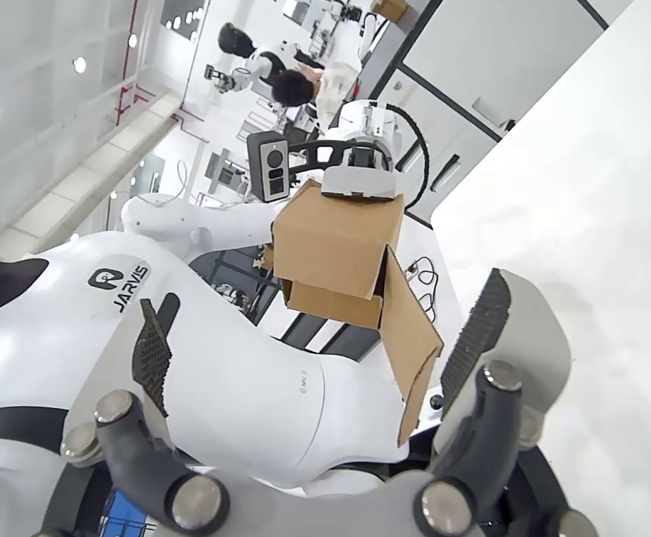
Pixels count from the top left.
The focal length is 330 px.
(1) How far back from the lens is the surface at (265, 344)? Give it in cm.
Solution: 49.4 cm
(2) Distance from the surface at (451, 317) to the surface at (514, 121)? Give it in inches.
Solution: 33.7 in
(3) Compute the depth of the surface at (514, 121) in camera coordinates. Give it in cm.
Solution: 95.2 cm
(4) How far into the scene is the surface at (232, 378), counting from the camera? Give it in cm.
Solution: 42.6 cm
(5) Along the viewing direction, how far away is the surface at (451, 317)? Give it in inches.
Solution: 59.0 in
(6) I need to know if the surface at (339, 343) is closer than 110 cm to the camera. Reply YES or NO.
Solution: NO
